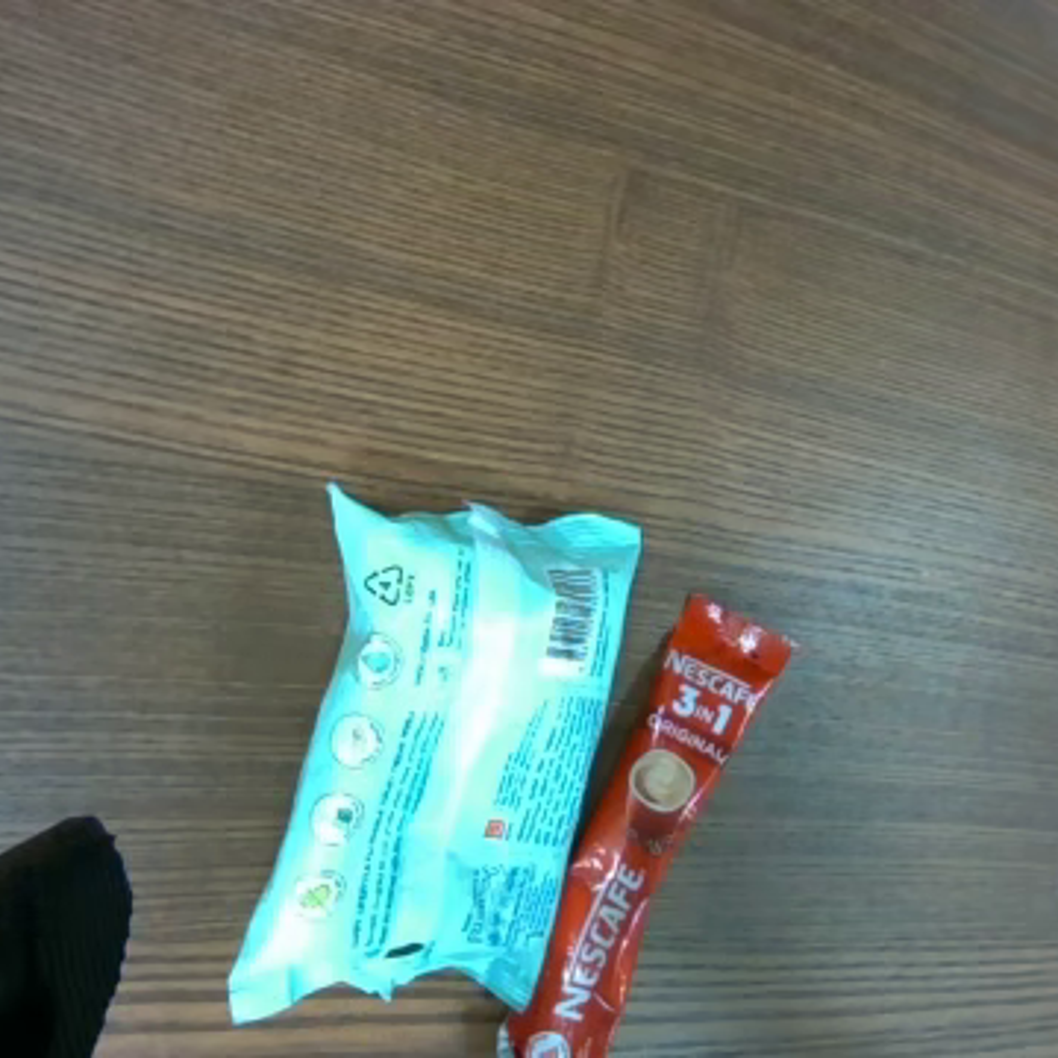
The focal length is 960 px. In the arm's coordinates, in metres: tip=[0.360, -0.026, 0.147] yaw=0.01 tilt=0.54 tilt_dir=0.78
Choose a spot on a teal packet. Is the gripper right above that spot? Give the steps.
Teal packet: pixel (415, 883)
Going straight down, the gripper lands at: (370, 628)
Gap right in the picture ≈ 0.010 m
Gap up in the picture ≈ -0.063 m
Picture right, in the arm's axes = (cos(yaw), sin(yaw)) = (cos(0.01), sin(0.01)) = (1.000, 0.010)
Picture up, in the arm's axes = (-sin(yaw), cos(yaw)) = (-0.010, 1.000)
Move = gap right × picture right + gap up × picture up = 0.010 × (1.000, 0.010) + (-0.063) × (-0.010, 1.000) = (0.011, -0.063) m
New position = tip + move = (0.360, -0.026) + (0.011, -0.063) = (0.371, -0.089) m
Length of the move = √(0.011² + (-0.063)²) = 0.064 m
Lined up (within 0.02 m)? 0.064 ≥ 0.02, so no
